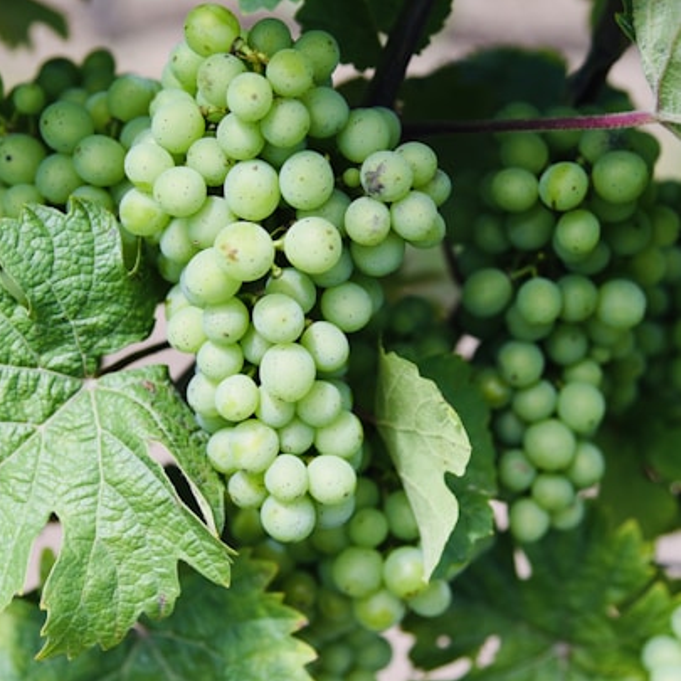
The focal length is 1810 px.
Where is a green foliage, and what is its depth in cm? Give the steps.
Location: (422, 448)
Opposite edges: (397, 355), (438, 564)
Span in pixels = √((438 - 397)² + (564 - 355)²) = 213 px
True span ≈ 5.8 cm
Depth = focal length · true span / span in pixels = 1810 · 5.8 / 213 = 49.3 cm
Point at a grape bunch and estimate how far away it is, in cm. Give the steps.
Location: (276, 251)
Opposite edges: (256, 24), (296, 538)
Span in pixels = √((296 - 256)² + (538 - 24)²) = 516 px
True span ≈ 13.6 cm
Depth = focal length · true span / span in pixels = 1810 · 13.6 / 516 = 47.7 cm
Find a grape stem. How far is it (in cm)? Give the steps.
Location: (535, 123)
Opposite edges: (404, 130), (659, 120)
Span in pixels = √((659 - 404)² + (130 - 120)²) = 255 px
True span ≈ 7.1 cm
Depth = focal length · true span / span in pixels = 1810 · 7.1 / 255 = 50.4 cm
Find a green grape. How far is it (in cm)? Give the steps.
Location: (306, 180)
Opposite edges: (305, 207), (308, 150)
Span in pixels = √((308 - 305)² + (207 - 150)²) = 57 px
True span ≈ 1.5 cm
Depth = focal length · true span / span in pixels = 1810 · 1.5 / 57 = 47.6 cm
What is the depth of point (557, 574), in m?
0.635
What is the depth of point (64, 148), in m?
0.521
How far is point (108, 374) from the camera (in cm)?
51.1
